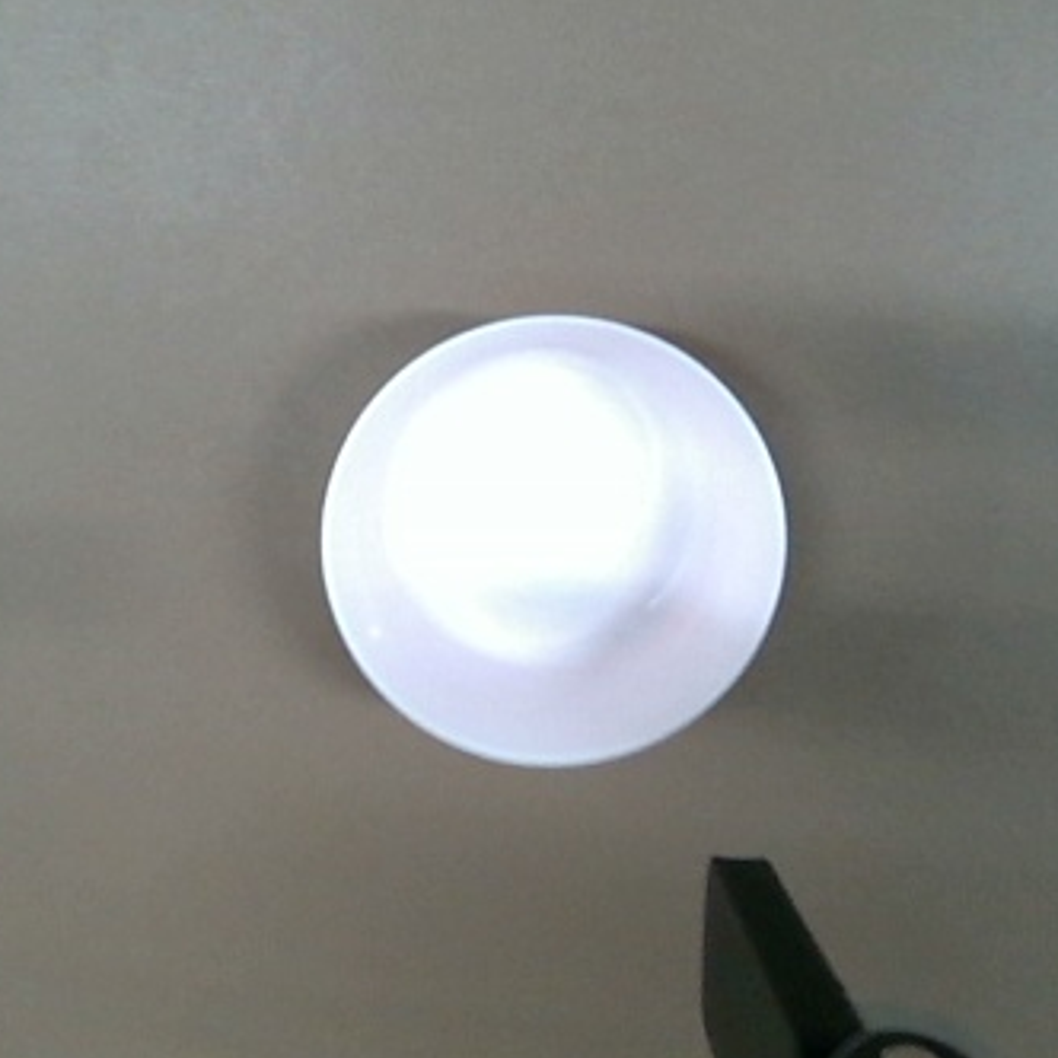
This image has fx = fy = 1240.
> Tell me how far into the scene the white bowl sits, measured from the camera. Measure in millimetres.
361
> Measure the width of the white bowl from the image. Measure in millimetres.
124
